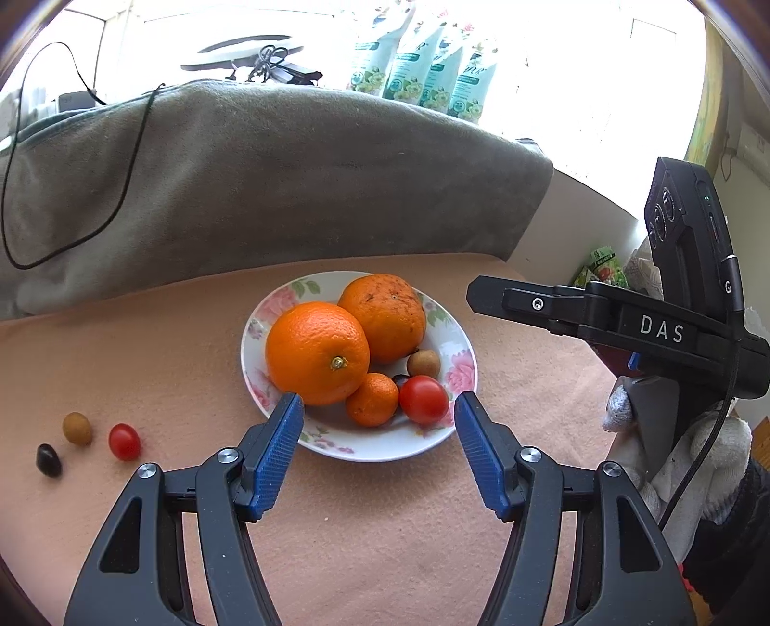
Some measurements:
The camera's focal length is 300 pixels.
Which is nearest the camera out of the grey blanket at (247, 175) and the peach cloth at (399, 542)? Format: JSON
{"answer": "peach cloth"}

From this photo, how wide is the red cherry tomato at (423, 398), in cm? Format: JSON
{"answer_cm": 2.9}

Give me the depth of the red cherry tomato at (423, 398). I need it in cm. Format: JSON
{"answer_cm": 18.0}

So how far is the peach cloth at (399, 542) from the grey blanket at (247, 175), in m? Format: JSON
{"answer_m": 0.283}

